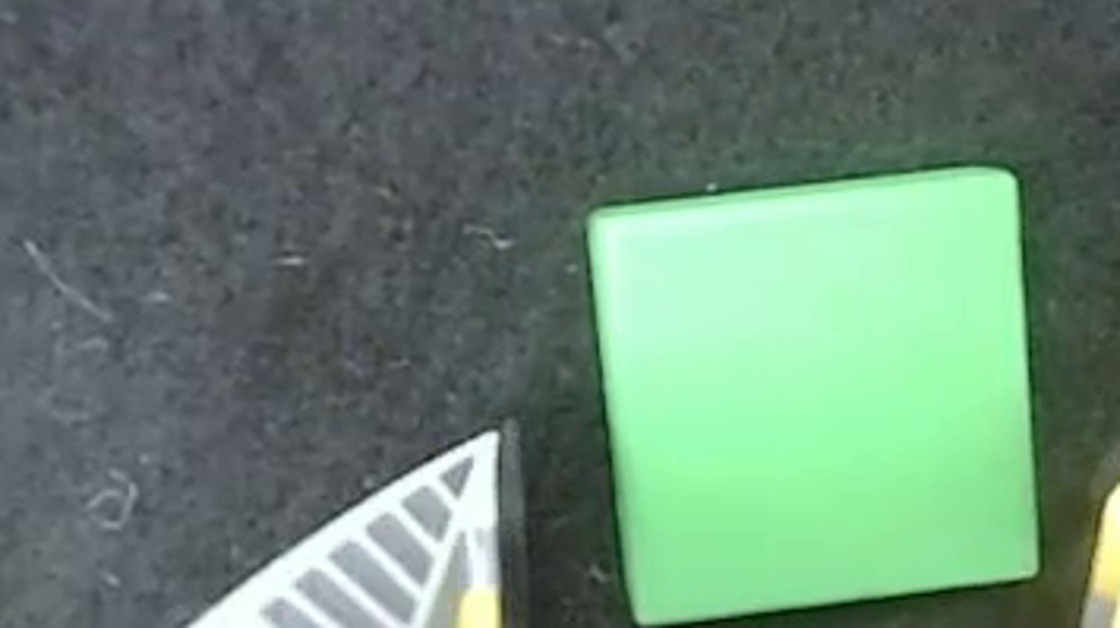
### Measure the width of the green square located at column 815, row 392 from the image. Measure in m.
Approx. 0.038 m.

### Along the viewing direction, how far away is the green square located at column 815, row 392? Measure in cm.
Approx. 12.7 cm.

